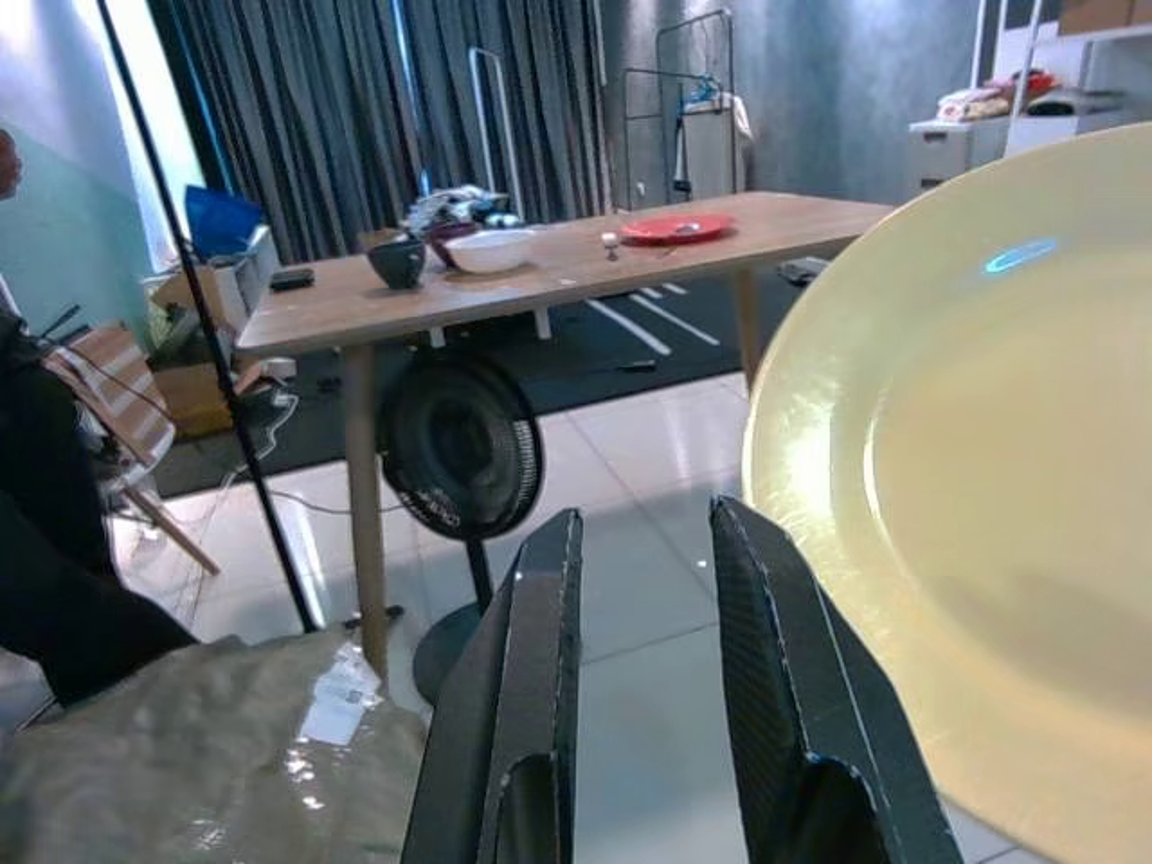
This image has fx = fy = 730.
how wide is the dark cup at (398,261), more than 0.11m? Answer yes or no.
no
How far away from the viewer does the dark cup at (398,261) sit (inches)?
Roughly 42.5in.
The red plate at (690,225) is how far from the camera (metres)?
Approximately 1.200m.
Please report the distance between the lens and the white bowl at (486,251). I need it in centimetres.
It's about 108.8cm away.
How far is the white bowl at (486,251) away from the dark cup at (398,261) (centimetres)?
About 13.1cm, straight-line.
